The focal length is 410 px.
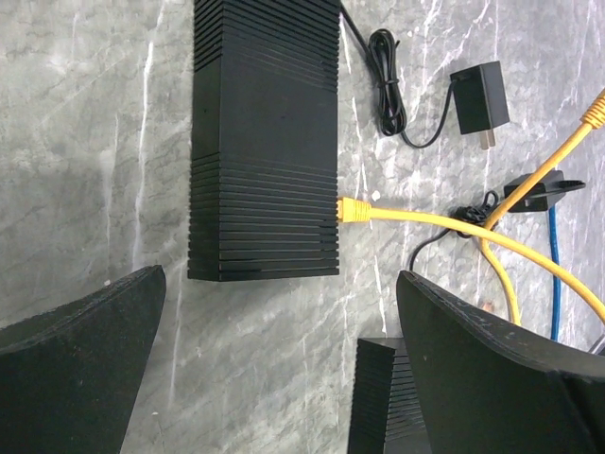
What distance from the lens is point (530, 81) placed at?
42.1 cm

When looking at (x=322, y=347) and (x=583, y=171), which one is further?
(x=583, y=171)

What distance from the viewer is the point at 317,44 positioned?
0.191 m

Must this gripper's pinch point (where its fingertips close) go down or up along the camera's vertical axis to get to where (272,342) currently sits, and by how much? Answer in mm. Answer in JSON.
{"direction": "down", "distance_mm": 40}

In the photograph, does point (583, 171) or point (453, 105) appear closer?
point (453, 105)

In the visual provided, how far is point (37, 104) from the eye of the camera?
0.462 ft

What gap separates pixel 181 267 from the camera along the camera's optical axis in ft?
0.572

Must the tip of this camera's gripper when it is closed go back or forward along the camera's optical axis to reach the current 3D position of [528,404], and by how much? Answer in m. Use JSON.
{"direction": "back", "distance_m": 0.083}

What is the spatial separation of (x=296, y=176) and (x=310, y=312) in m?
0.080

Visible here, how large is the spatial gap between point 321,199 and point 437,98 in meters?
0.168

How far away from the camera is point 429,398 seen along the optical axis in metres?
0.114

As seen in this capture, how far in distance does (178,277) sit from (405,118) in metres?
0.166

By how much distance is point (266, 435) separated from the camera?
0.661ft

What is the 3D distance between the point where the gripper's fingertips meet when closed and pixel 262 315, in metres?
0.059

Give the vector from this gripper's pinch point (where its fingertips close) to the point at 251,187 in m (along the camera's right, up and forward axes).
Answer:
(-0.012, 0.034, 0.018)

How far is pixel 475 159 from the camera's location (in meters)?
0.343

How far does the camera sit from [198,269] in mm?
169

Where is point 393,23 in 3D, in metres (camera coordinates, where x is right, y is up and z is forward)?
(0.061, 0.136, 0.273)

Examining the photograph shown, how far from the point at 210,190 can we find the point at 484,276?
0.273 metres

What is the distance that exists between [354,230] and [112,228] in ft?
0.452

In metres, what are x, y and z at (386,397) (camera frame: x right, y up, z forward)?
(0.046, -0.094, 0.223)

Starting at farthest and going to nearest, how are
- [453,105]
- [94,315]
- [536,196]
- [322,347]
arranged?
[536,196], [453,105], [322,347], [94,315]

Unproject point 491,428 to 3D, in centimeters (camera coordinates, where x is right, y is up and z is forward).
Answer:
(3.6, -3.9, 7.8)

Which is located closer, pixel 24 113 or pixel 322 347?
pixel 24 113

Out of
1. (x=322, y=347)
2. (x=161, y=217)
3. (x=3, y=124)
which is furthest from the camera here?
(x=322, y=347)

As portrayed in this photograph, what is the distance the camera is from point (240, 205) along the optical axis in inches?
6.44

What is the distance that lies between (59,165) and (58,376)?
0.294 ft
